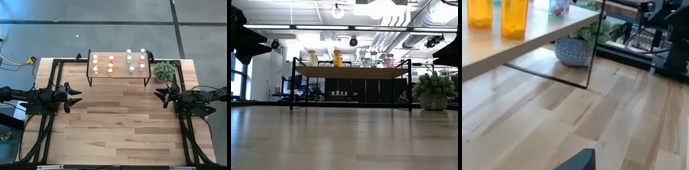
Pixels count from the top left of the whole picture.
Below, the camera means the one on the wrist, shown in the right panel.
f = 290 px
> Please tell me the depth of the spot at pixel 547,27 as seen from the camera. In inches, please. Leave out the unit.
14.0
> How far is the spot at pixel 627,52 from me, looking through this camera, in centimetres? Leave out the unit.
79.0
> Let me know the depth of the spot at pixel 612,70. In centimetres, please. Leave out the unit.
69.2
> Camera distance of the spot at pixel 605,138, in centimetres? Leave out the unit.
42.0
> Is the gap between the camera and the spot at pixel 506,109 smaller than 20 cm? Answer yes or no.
no
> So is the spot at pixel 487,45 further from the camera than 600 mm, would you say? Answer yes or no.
no
